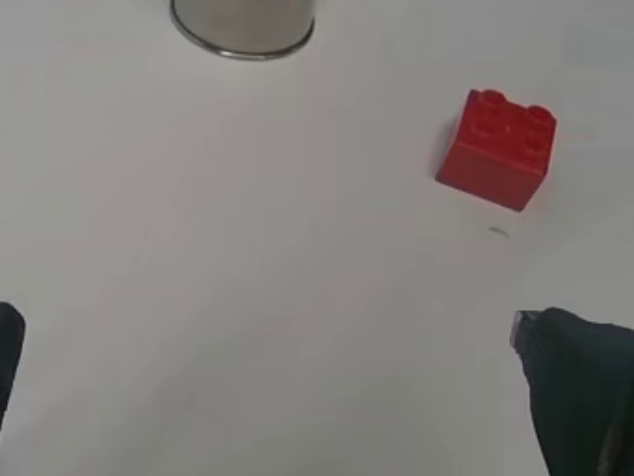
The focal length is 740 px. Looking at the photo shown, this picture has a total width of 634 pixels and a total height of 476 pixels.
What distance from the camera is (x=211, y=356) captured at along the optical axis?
0.20 metres

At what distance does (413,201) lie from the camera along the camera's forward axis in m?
0.26

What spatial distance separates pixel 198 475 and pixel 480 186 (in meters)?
0.14

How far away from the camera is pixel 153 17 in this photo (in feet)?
0.96

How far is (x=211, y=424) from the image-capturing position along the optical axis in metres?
0.19

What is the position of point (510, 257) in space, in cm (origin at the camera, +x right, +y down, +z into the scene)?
(6.3, 0.7, 25.4)

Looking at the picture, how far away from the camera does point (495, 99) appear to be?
277 millimetres

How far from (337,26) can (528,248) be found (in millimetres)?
124

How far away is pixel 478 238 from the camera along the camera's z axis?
25.6 centimetres

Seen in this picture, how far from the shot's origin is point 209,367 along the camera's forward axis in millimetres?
199

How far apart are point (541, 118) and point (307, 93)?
84 mm

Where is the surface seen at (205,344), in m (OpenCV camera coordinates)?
(-0.032, 0.030, 0.204)

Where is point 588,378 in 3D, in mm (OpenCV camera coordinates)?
(30, 16, 85)

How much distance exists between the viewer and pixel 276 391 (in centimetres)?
19.7

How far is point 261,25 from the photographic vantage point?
0.29m

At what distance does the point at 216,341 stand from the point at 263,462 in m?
0.04
